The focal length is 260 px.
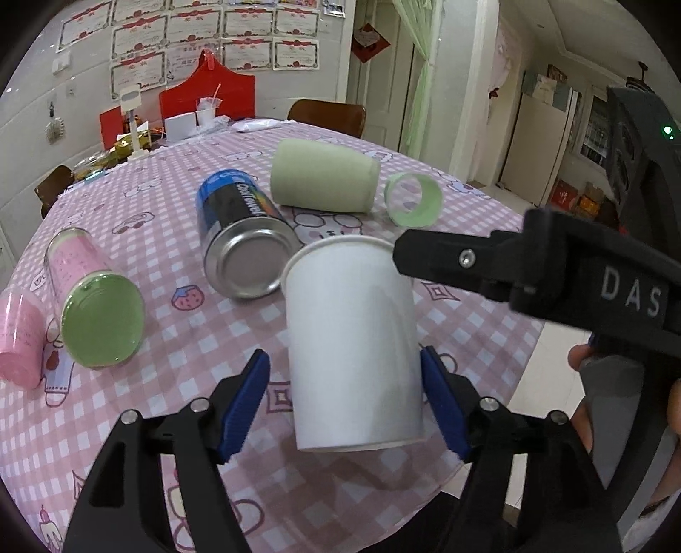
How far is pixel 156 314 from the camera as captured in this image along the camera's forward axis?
0.535ft

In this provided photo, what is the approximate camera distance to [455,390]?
0.264ft

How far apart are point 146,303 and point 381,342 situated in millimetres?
186

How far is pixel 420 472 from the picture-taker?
10.5 cm

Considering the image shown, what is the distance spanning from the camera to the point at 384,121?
6.614 feet

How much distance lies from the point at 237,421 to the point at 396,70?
248.9cm

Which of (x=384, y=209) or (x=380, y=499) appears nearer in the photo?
(x=380, y=499)

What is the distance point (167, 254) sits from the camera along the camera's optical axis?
0.703ft

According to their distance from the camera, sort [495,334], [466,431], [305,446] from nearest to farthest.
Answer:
[466,431], [305,446], [495,334]

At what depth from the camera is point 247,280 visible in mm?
162

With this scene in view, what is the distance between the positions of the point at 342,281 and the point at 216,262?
0.08 metres

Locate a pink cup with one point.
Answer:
[19, 340]

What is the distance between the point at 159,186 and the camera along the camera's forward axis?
0.35 m

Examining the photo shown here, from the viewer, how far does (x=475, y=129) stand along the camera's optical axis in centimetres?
175.4

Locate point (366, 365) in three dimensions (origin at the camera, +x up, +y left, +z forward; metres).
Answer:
(-0.030, -0.009, 0.094)

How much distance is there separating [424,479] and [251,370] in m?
0.10

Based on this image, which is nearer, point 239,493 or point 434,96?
point 239,493

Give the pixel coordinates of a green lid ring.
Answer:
[413,198]

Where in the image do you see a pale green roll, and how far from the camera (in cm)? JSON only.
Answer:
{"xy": [324, 177], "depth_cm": 23.9}

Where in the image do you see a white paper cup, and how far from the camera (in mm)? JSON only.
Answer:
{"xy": [353, 340], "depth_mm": 99}

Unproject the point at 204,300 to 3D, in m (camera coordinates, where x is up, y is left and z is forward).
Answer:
(-0.012, 0.104, 0.178)

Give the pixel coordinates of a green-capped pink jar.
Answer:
(92, 298)
